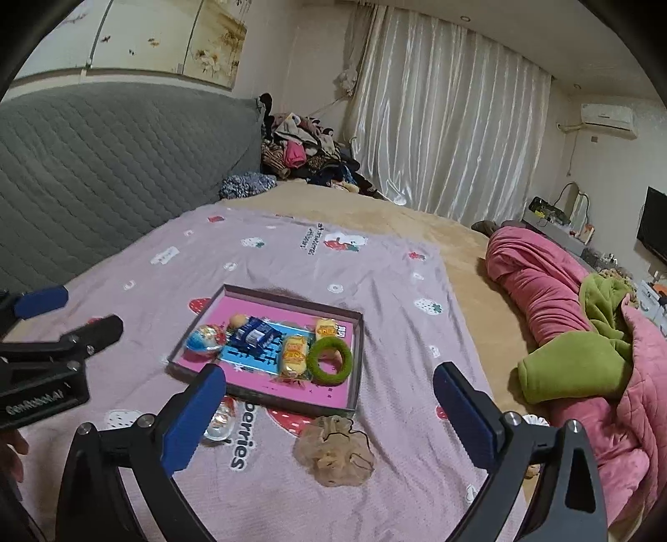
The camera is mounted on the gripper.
depth at the tan scrunchie at (334,450) ... 26.3 cm
relative depth the surface at (409,229) wrt the surface at (183,312) ... 70.5 cm
Distance (the surface at (183,312), the tan scrunchie at (334,450)) ... 39.3 cm
